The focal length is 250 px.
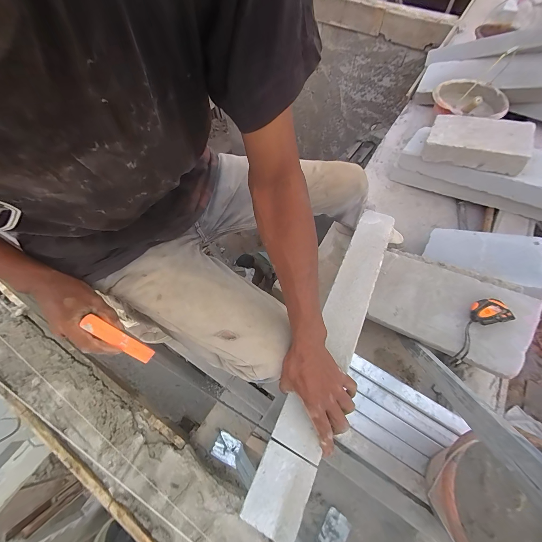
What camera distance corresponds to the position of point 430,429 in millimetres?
573

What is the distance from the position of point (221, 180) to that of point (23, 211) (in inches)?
12.57

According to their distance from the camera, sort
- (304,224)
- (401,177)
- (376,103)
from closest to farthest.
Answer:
1. (304,224)
2. (401,177)
3. (376,103)

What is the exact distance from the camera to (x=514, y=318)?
1.886 ft

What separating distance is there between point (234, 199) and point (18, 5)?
40.4cm

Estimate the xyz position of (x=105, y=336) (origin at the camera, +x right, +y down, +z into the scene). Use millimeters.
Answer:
(-245, 97, 377)

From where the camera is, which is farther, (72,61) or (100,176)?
(100,176)

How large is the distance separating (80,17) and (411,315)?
0.763 meters

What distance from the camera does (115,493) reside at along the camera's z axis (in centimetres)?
55.7

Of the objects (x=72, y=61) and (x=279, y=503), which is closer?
(x=72, y=61)

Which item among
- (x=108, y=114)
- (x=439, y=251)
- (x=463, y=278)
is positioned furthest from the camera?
(x=439, y=251)

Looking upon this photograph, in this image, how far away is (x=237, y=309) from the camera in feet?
1.288

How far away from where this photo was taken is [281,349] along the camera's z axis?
0.388 metres

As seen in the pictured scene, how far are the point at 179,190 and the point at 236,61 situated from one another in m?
0.262

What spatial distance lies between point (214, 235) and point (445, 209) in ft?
3.242

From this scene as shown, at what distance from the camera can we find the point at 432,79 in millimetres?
1323

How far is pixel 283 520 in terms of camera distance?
320mm

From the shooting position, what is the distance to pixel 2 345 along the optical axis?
0.730m

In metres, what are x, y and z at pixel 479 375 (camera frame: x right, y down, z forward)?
(0.558, 0.281, 0.681)

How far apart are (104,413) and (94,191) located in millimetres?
657

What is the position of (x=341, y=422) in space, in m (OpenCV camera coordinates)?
(0.102, 0.219, 0.366)

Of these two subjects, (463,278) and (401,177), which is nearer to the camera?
(463,278)

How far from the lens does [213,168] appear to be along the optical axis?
49.4cm
